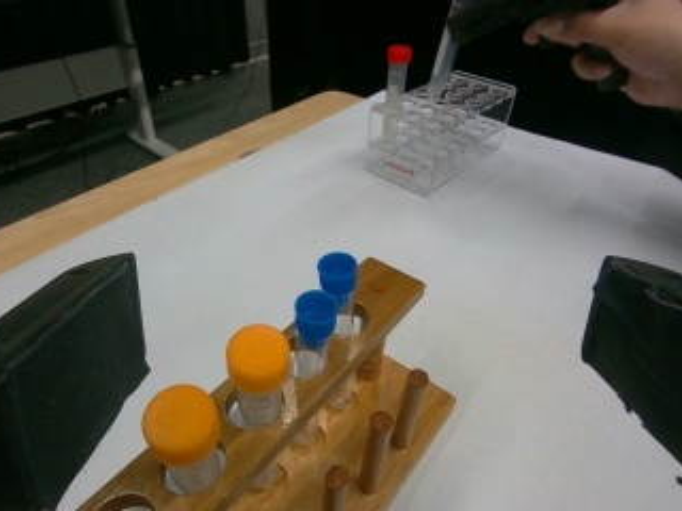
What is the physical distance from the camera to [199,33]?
7.595ft

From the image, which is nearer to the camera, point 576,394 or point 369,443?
point 369,443

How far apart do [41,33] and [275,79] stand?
97.3 cm

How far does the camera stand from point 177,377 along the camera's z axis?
286 millimetres

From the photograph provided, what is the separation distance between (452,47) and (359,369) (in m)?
0.310

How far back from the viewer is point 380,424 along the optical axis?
0.621 feet

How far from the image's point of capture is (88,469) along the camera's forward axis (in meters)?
0.238

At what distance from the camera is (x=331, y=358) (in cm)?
19.8

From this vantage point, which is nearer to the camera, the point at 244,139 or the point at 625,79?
the point at 625,79

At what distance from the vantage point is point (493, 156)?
538 millimetres

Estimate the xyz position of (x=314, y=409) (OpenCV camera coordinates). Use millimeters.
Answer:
(-11, 62, 185)

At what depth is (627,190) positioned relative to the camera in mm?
490

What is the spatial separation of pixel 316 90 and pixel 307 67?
0.074m

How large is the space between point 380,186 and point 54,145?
1833 millimetres

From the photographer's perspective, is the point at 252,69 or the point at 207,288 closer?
the point at 207,288

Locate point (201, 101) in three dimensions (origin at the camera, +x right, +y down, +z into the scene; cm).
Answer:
(-69.5, -76.8, 226.8)

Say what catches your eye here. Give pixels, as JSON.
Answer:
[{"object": "wooden rack", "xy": [401, 405]}, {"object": "clear plastic rack", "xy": [433, 137]}]

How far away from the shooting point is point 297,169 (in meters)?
0.499
